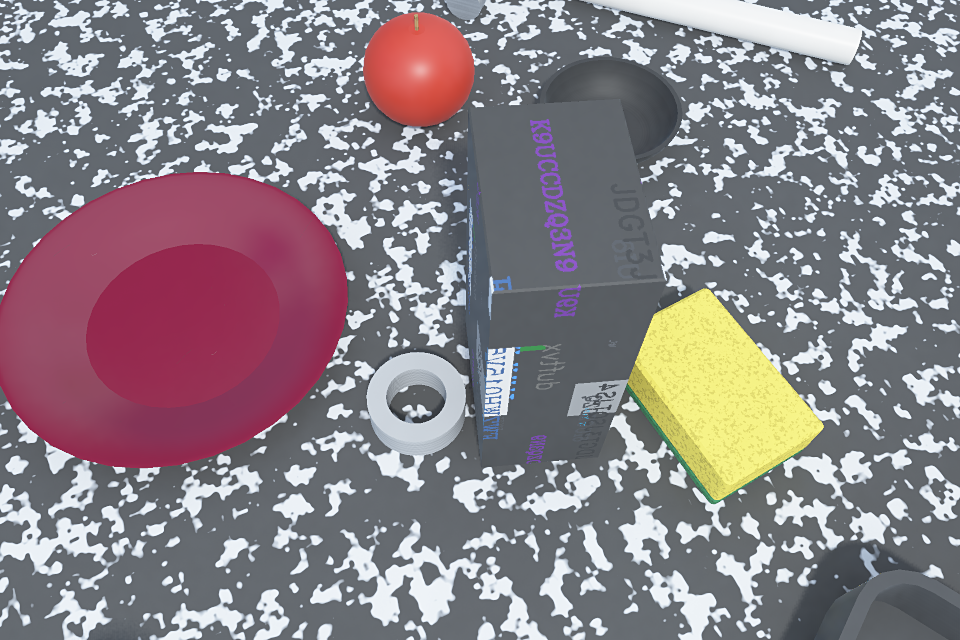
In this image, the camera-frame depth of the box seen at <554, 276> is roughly 294 mm.
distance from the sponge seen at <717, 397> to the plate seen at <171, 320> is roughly 307 mm
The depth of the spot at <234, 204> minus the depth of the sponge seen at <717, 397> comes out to 80 mm.
